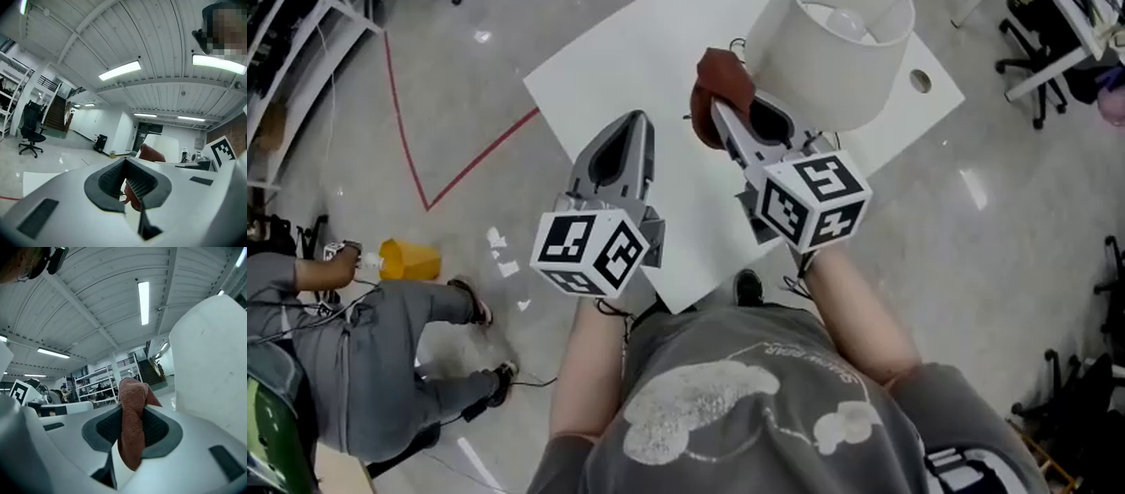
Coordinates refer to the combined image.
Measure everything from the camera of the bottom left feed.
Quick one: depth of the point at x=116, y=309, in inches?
64.6 inches

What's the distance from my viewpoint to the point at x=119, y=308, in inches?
63.5 inches

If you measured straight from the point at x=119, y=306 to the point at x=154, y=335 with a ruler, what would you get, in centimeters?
218.7 centimeters

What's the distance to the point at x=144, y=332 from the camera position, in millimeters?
2940 millimeters

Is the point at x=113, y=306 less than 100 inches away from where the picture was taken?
Yep

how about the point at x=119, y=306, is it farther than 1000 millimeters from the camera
Yep

